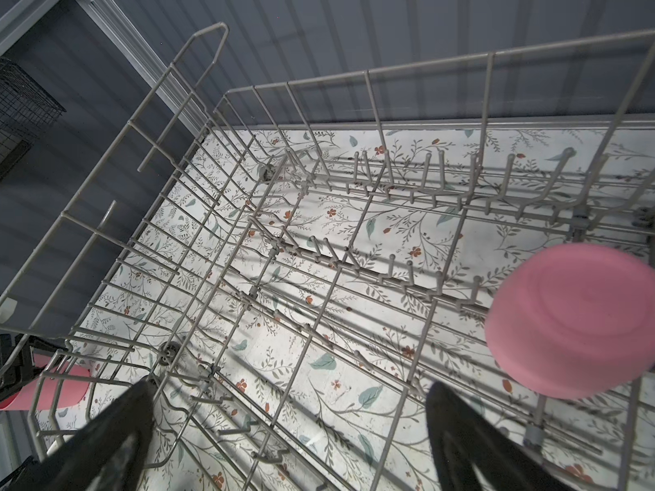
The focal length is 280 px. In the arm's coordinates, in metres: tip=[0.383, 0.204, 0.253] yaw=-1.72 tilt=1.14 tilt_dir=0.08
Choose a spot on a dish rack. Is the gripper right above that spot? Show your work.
Dish rack: at (272, 266)
Where the gripper would land: (392, 429)
Offset right in the image ≈ -0.143 m
Offset up in the image ≈ 0.209 m
Image right, in the arm's axes = (cos(yaw), sin(yaw)) = (cos(-1.72), sin(-1.72)) = (-0.149, -0.989)
Image up, in the arm's axes = (-sin(yaw), cos(yaw)) = (0.989, -0.149)
Move = offset right * image right + offset up * image up = -0.143 * (-0.149, -0.989) + 0.209 * (0.989, -0.149) = (0.228, 0.110) m
New position = tip + move = (0.383, 0.204) + (0.228, 0.110) = (0.611, 0.314) m
Distance to move = sqrt(0.228^2 + 0.110^2) = 0.253 m
Lined up (within 0.02 m)? 0.253 >= 0.02, so no
